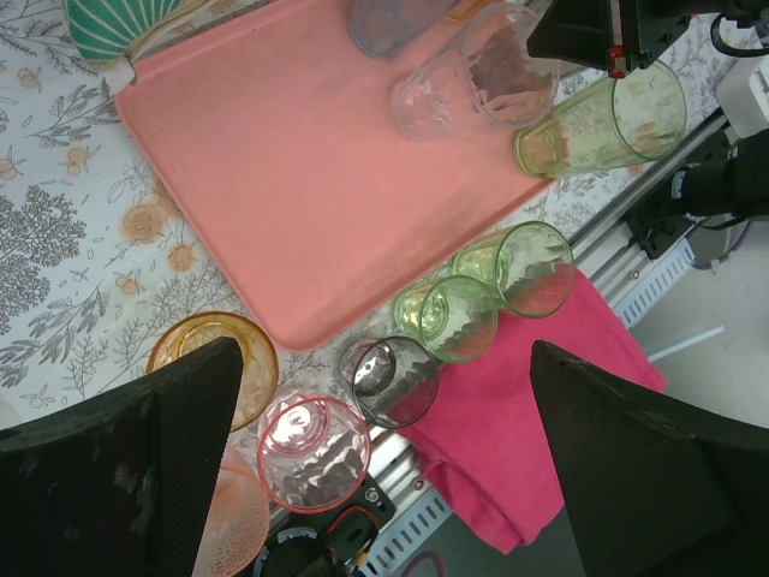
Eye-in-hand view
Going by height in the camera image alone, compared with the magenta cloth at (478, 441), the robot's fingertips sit higher.
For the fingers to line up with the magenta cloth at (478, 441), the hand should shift 0.088 m right.
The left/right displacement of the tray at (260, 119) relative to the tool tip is 0.108 m left.
